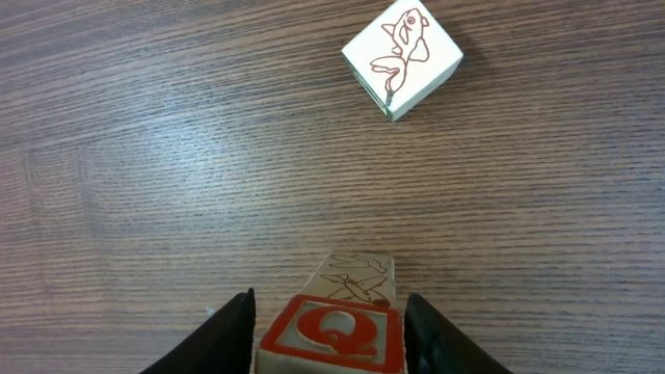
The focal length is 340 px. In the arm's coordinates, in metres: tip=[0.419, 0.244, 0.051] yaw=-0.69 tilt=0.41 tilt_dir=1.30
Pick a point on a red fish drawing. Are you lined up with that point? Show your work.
Red fish drawing: at (409, 51)
Going straight down, the gripper lands at: (328, 309)
Gap right in the picture ≈ 0.023 m
Gap up in the picture ≈ 0.080 m
Picture right, in the arm's axes = (cos(yaw), sin(yaw)) = (cos(-0.69), sin(-0.69)) = (0.771, -0.637)
Picture up, in the arm's axes = (-sin(yaw), cos(yaw)) = (0.637, 0.771)
Move = gap right · picture right + gap up · picture up = 0.023 · (0.771, -0.637) + 0.080 · (0.637, 0.771) = (0.069, 0.047) m
Target = tip + move = (0.419, 0.244) + (0.069, 0.047) = (0.488, 0.291) m
Length of the move = √(0.069² + 0.047²) = 0.083 m
Lined up (within 0.02 m)? 0.083 ≥ 0.02, so no
